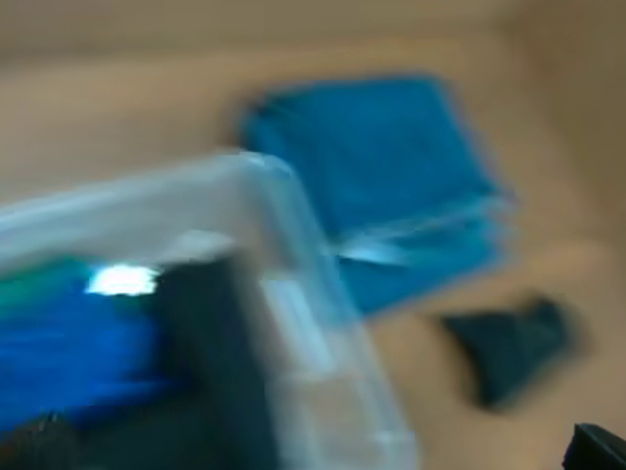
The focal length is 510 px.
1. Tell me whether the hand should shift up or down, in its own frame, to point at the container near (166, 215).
down
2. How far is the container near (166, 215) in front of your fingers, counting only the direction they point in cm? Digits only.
32.4
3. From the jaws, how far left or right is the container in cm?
left by 12.5
